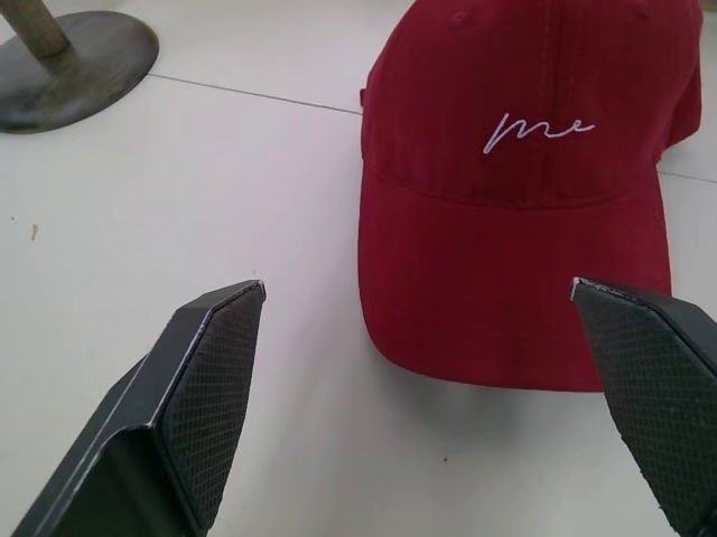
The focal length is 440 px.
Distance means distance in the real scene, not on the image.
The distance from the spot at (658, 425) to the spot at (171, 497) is 0.077 m.
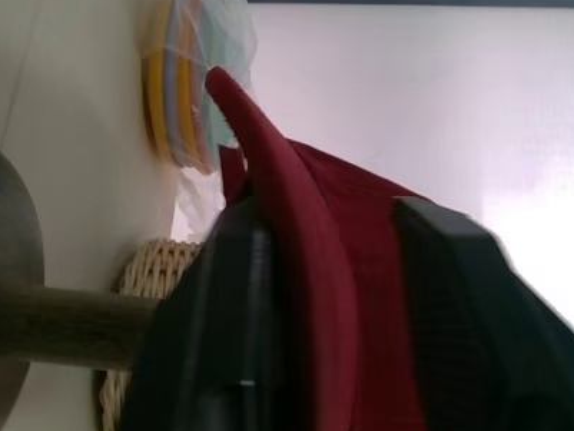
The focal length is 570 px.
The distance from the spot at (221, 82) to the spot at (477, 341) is 0.063 m.
